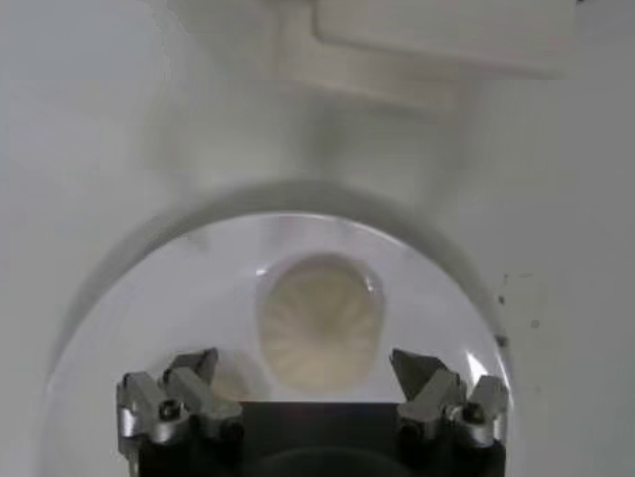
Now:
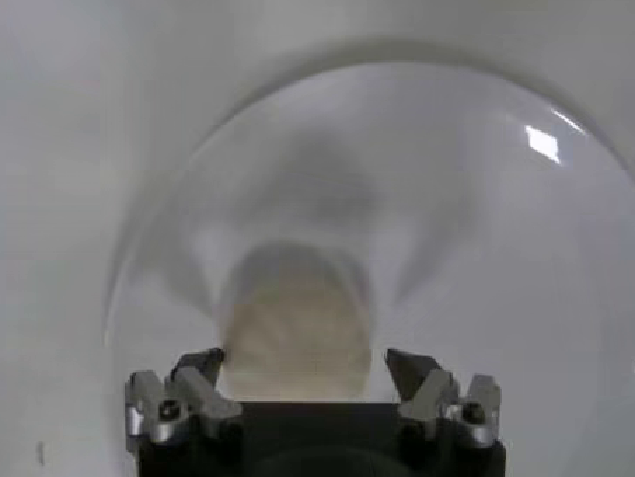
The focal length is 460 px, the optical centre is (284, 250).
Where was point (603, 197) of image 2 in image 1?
[460, 318]
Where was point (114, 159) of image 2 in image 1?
[40, 274]
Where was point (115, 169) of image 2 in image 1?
[41, 283]
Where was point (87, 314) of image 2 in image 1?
[8, 407]
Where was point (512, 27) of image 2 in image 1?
[387, 172]
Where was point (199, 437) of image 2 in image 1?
on the gripper
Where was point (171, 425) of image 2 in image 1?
on the gripper
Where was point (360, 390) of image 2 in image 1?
out of view
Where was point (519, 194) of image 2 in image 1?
[389, 313]
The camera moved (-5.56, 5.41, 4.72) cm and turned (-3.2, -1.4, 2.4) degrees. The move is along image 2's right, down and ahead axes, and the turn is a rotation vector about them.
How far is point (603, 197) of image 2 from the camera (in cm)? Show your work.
In image 1: (460, 318)
Lens distortion: small
Without the rotation = (460, 318) rotated by (3.2, 1.4, -2.4) degrees = (474, 285)
Shift in x = 474 − 603 = -129 px
Pixels from centre = 474 − 284 = 190 px
Depth = (focal length × move right − pixels from centre × move ahead) ÷ shift = (460 × (-5.56) − 190 × 4.72) ÷ (-129) = (-2557.6 − 896.8) ÷ (-129) = -3454.4 ÷ (-129) = 26.8 cm
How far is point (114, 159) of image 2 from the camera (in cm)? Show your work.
In image 1: (40, 274)
Lens distortion: small
Without the rotation = (40, 274) rotated by (3.2, 1.4, -2.4) degrees = (55, 258)
Shift in y = 258 − 159 = 99 px
Pixels from centre = 258 − 250 = 8 px
Depth = (focal length × move down − pixels from centre × move ahead) ÷ shift = (460 × 5.41 − 8 × 4.72) ÷ 99 = (2488.6 − 37.76) ÷ 99 = 2450.84 ÷ 99 = 24.8 cm
